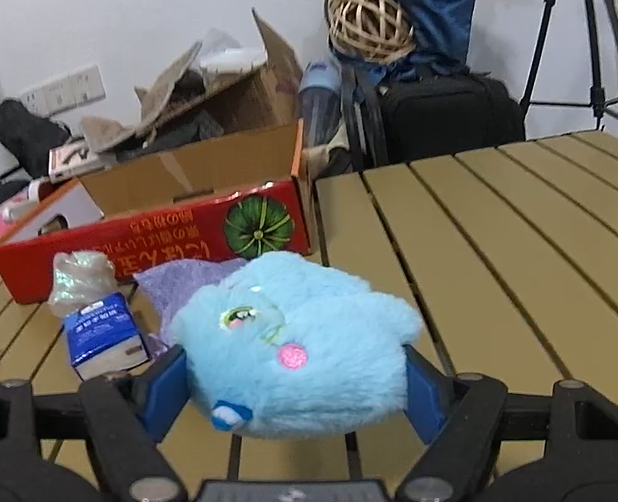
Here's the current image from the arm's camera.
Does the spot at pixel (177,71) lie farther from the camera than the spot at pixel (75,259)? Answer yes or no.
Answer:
yes
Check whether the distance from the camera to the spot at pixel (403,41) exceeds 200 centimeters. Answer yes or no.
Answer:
no
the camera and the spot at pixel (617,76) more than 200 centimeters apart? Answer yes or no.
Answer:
no
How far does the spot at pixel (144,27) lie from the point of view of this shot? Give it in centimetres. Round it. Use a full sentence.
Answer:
The distance from the camera to the spot at pixel (144,27) is 101 centimeters.
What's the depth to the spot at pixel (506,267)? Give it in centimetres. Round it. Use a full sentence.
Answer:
In this image, the depth of the spot at pixel (506,267) is roughly 32 centimeters.
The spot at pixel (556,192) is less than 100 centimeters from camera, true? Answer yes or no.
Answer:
yes
